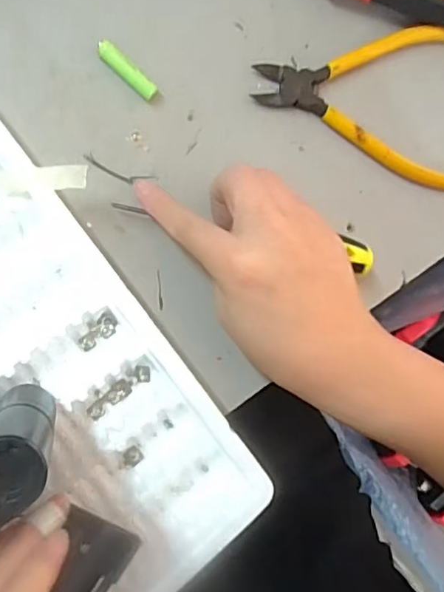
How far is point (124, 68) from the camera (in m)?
0.313
